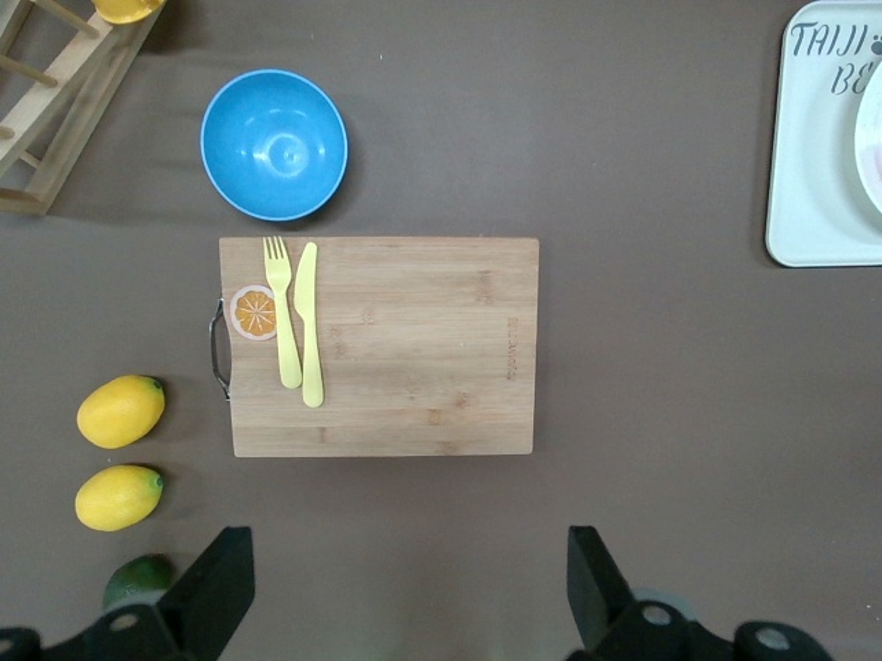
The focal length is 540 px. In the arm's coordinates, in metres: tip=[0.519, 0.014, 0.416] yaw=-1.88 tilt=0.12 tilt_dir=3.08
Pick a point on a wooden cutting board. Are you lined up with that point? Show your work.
Wooden cutting board: at (427, 320)
Spot straight below the gripper: (423, 317)
Offset right in the image: about 0.005 m
Offset up in the image: about -0.003 m
Image right, in the arm's axes = (cos(yaw), sin(yaw)) = (cos(-1.88), sin(-1.88)) = (-0.304, -0.953)
Image up, in the arm's axes = (-sin(yaw), cos(yaw)) = (0.953, -0.304)
Move = offset right * image right + offset up * image up = 0.005 * (-0.304, -0.953) + (-0.003) * (0.953, -0.304) = (-0.004, -0.004) m
New position = tip + move = (0.519, 0.014) + (-0.004, -0.004) = (0.515, 0.010) m
Length of the move = sqrt((-0.004)^2 + (-0.004)^2) = 0.006 m
Lined up (within 0.02 m)? 0.006 < 0.02, so yes
